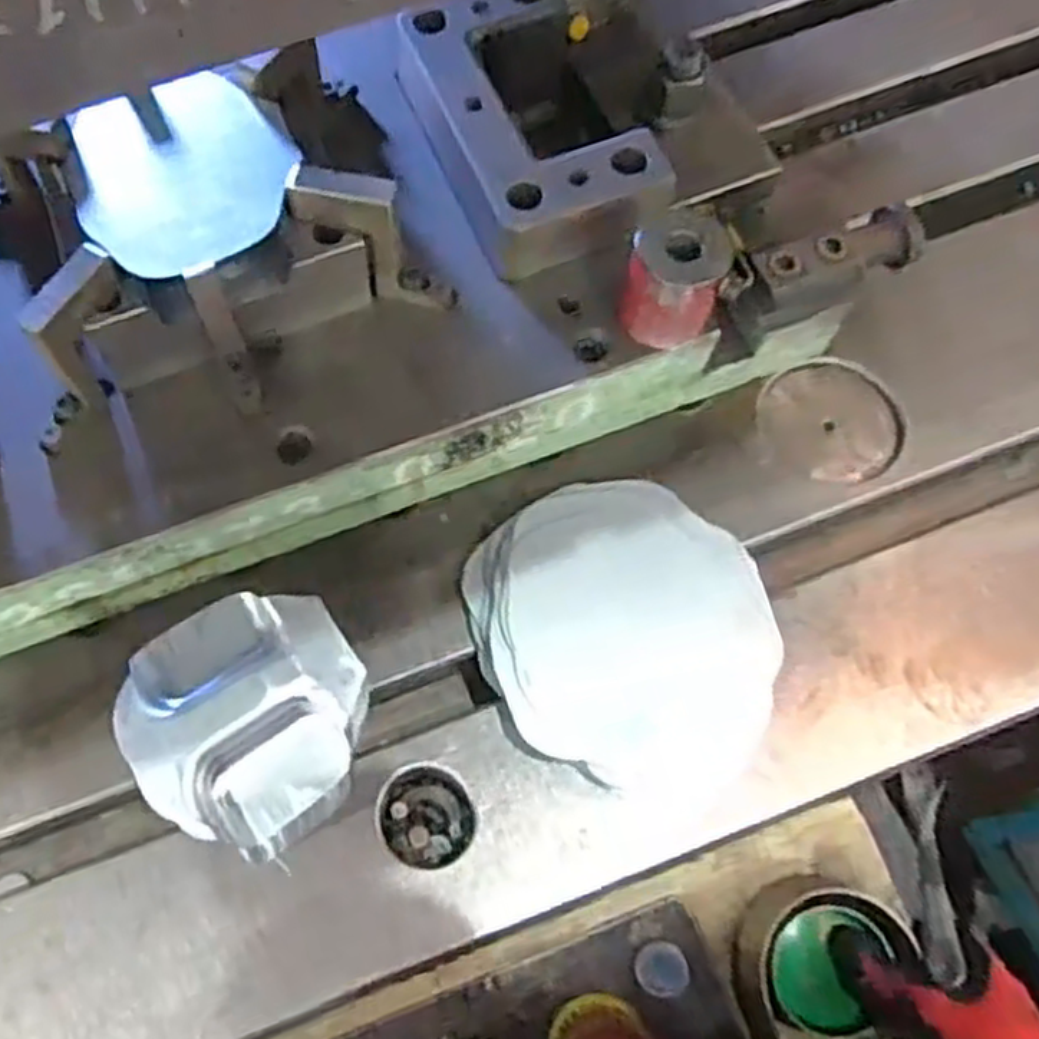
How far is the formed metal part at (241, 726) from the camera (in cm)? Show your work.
Edge pixels: (246, 591), (248, 860)
Physical size ≈ 13.2 cm
Size in the image = √((248 - 246)² + (860 - 591)²) = 269 px
Focal length ≈ 980 px
Depth = focal length × physical size / size in the image = 980 × 13.2 / 269 = 48.1 cm
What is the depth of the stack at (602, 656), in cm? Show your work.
Edge pixels: (470, 632), (781, 634)
Physical size ≈ 17.6 cm
Size in the image = √((781 - 470)² + (634 - 632)²) = 311 px
Depth = focal length × physical size / size in the image = 980 × 17.6 / 311 = 55.5 cm
